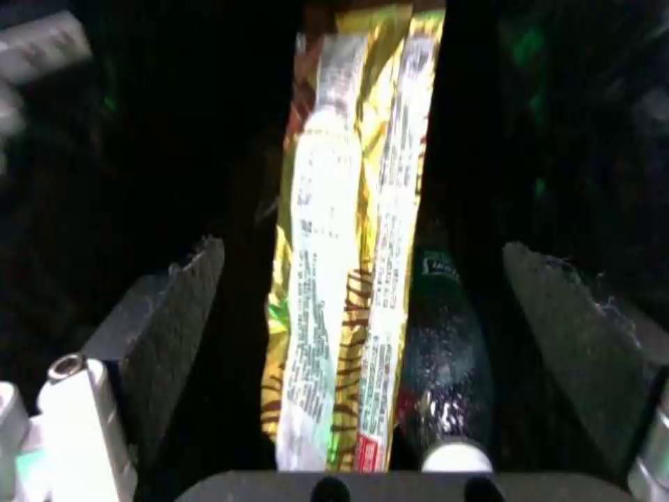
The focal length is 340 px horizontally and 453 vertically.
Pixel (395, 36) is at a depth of 0.149 metres.
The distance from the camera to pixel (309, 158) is 0.152 metres.
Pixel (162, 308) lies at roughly 0.078 metres from the camera.
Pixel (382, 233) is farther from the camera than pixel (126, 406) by 0.081 metres.
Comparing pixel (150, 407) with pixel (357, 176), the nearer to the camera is pixel (150, 407).
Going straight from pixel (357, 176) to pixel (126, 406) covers 0.106 metres.
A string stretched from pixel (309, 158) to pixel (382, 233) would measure 0.041 metres.
